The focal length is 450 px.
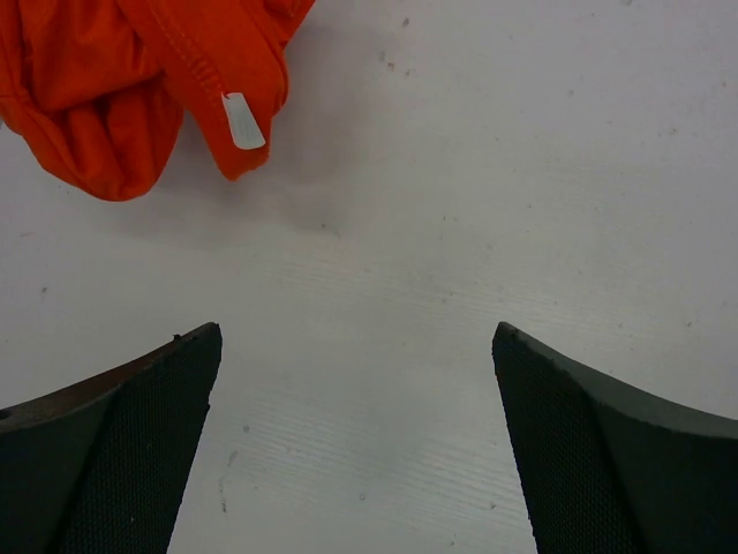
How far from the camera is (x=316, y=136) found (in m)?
0.343

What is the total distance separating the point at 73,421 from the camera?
0.076m

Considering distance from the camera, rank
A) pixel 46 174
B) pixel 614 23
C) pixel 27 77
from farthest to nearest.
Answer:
pixel 46 174 → pixel 614 23 → pixel 27 77

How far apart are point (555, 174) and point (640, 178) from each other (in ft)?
0.192

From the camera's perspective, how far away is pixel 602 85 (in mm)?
326

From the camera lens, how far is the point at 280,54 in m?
0.221

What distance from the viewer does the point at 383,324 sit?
1.042 feet

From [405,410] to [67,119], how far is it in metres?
0.261

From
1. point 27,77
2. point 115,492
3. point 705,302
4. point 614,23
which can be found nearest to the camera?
point 115,492

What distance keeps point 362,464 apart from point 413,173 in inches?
8.22

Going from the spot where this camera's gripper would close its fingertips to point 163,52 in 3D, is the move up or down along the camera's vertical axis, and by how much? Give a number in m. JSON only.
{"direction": "up", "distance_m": 0.134}

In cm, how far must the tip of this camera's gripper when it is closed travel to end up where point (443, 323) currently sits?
17.4

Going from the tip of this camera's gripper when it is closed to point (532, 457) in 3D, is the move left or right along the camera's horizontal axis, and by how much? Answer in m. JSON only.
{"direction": "right", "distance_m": 0.048}

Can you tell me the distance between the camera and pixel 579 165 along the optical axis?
31.9 centimetres

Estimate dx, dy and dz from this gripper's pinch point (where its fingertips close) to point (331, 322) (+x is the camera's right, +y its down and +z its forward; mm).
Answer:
(-24, 5, 174)

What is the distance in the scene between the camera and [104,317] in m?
0.340

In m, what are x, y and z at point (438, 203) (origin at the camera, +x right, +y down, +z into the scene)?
(0.045, -0.056, 0.326)

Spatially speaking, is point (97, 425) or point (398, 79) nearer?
point (97, 425)

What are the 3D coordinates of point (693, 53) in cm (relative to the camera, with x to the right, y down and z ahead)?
(23.0, -16.4, 32.2)

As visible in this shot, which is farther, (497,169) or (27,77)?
(497,169)

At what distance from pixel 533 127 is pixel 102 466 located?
0.329 metres

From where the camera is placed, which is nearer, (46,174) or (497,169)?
(497,169)

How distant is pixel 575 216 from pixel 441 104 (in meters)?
0.128

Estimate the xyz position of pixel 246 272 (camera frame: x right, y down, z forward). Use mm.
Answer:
(-97, -6, 334)

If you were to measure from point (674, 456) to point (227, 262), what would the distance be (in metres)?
0.317

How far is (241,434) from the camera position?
0.317 m

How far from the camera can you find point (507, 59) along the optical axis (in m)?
0.336
